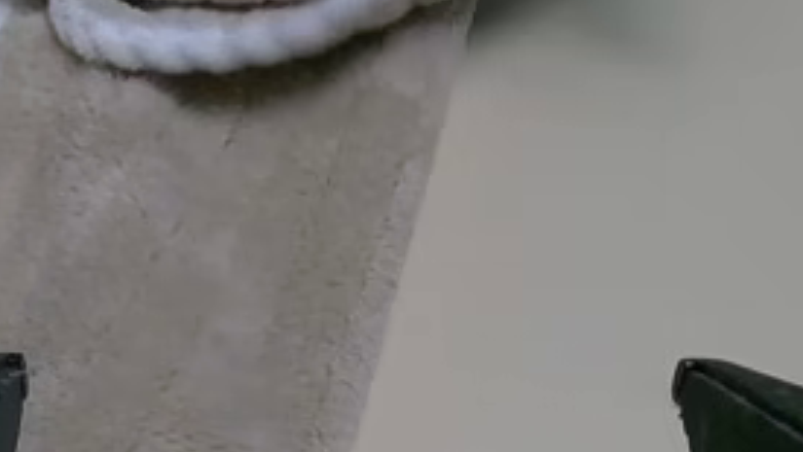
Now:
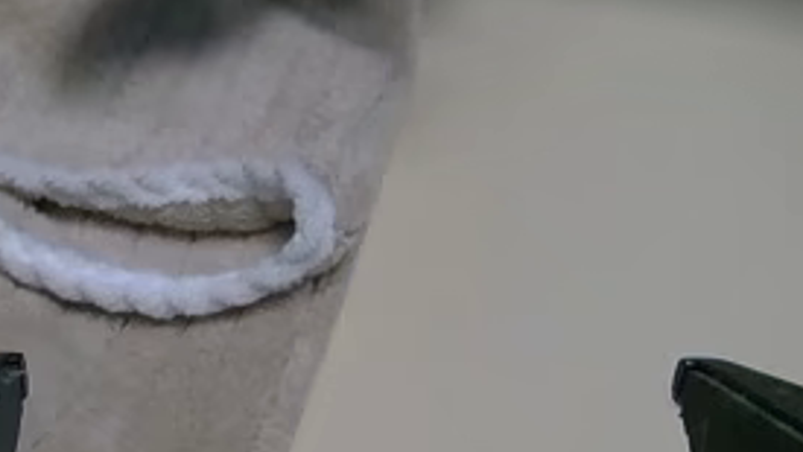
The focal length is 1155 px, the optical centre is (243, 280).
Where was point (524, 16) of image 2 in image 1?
out of view
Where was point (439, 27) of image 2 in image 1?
out of view
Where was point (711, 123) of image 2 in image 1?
out of view
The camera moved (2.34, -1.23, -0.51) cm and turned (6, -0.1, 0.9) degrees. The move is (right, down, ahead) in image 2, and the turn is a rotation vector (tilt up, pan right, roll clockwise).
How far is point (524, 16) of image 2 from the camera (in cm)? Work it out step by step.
In image 1: out of view, so can't triangulate
Depth ~ 34.4 cm
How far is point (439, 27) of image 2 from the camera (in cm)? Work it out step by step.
In image 1: out of view, so can't triangulate
Depth ~ 34.1 cm
